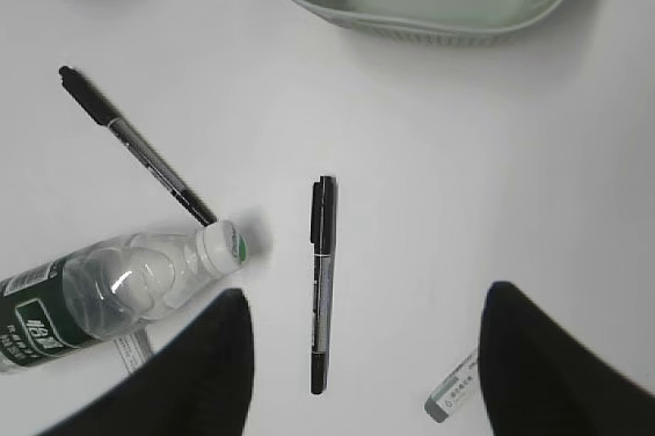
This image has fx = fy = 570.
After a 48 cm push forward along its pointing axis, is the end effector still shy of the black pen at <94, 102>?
No.

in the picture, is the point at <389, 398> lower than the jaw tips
Yes.

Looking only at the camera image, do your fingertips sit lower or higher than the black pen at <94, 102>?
Lower.

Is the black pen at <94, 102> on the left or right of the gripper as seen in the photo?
Left.

